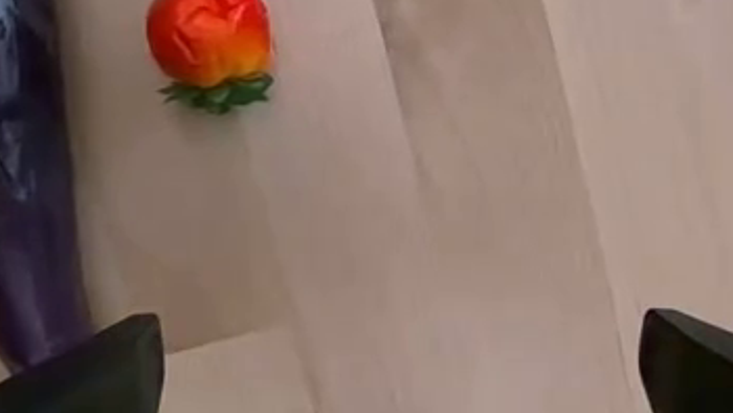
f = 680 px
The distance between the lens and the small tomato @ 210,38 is 17 cm.
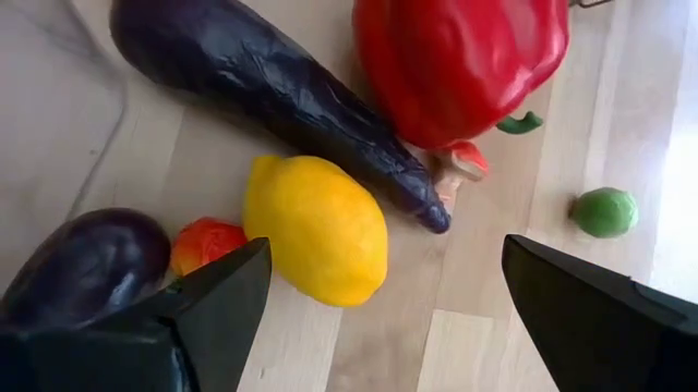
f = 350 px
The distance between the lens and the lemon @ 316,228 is 13 cm.
